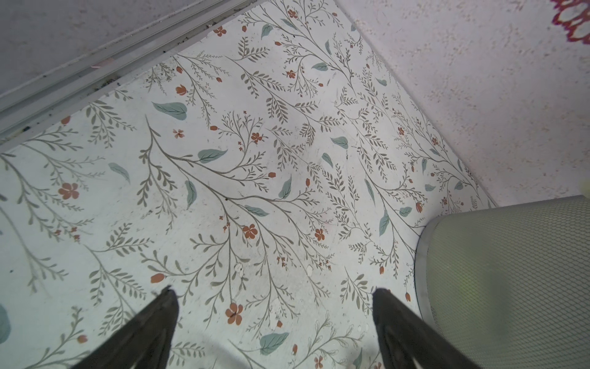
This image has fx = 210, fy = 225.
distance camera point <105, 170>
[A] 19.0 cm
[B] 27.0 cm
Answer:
[A]
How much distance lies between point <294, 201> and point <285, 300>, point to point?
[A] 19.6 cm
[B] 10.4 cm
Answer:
[B]
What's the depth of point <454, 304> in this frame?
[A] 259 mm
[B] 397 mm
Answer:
[A]
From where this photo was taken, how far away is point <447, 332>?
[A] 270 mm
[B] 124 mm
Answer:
[A]
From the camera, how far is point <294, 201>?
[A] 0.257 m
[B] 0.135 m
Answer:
[A]
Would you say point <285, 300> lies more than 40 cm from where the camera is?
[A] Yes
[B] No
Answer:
[B]
